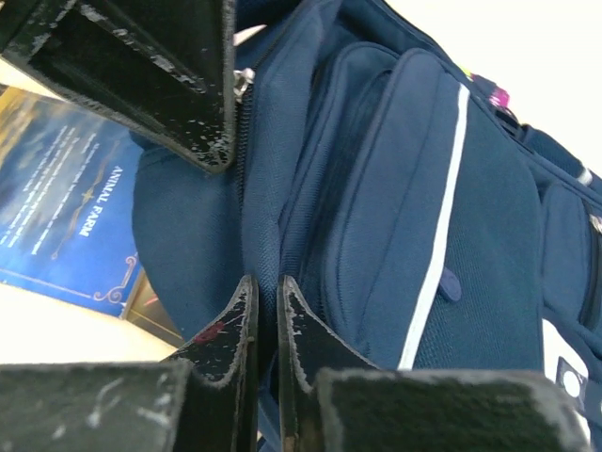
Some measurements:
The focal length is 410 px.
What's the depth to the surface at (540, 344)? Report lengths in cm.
around 23 centimeters
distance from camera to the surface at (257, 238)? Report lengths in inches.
around 5 inches
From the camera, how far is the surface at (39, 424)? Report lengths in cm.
around 3 centimeters
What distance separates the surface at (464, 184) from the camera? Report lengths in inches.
around 9 inches
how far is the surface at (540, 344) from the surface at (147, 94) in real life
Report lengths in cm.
around 23 centimeters
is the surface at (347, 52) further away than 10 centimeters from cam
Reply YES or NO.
YES
